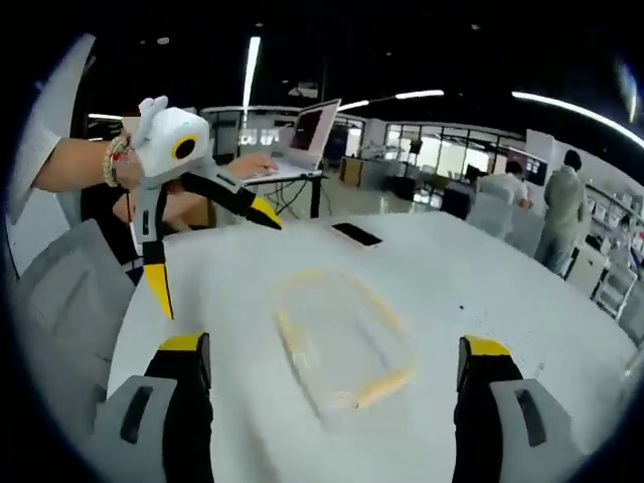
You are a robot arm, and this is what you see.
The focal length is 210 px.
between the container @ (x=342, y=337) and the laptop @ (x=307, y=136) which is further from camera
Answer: the laptop
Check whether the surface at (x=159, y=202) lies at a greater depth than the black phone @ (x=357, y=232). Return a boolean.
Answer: false
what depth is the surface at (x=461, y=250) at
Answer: 58.4 centimetres
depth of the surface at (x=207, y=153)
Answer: 19.9 centimetres
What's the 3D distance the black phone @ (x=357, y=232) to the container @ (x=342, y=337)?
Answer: 37.4 centimetres
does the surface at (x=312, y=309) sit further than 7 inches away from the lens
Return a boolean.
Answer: true
